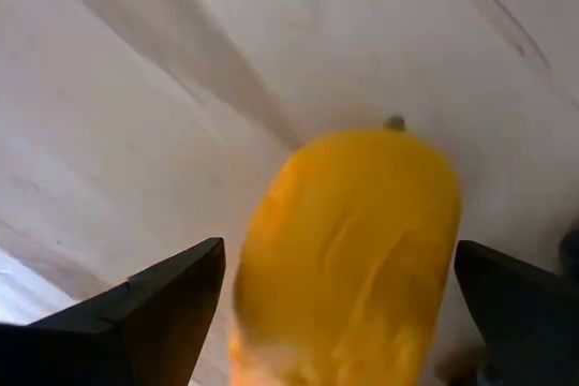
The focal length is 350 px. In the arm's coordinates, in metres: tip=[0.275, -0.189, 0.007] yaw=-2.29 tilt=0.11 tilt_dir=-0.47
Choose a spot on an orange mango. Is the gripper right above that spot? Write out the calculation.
Orange mango: at (346, 252)
Spot straight below the gripper: (348, 256)
Offset right in the picture: about -0.002 m
Offset up in the picture: about 0.011 m
Picture right, in the arm's axes = (cos(yaw), sin(yaw)) = (cos(-2.29), sin(-2.29)) = (-0.659, -0.752)
Picture up, in the arm's axes = (-sin(yaw), cos(yaw)) = (0.752, -0.659)
Move = offset right * picture right + offset up * picture up = -0.002 * (-0.659, -0.752) + 0.011 * (0.752, -0.659) = (0.010, -0.006) m
New position = tip + move = (0.275, -0.189) + (0.010, -0.006) = (0.285, -0.195) m
Distance to move = sqrt(0.010^2 + (-0.006)^2) = 0.012 m
Lined up (within 0.02 m)? 0.012 < 0.02, so yes
